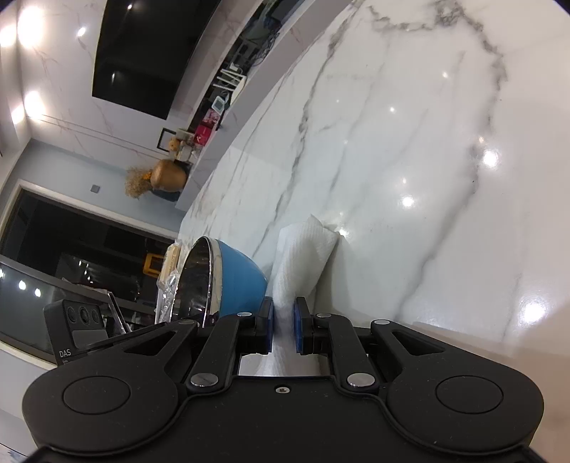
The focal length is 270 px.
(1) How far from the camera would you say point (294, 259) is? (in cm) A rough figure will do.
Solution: Roughly 15 cm from the viewpoint.
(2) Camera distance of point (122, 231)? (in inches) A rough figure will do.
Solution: I'd say 108 in.
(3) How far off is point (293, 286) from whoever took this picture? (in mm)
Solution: That's 141 mm.
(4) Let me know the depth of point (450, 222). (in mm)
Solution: That's 109 mm.
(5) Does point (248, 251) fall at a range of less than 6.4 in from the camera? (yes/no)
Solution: no
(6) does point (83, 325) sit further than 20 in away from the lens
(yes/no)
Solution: no
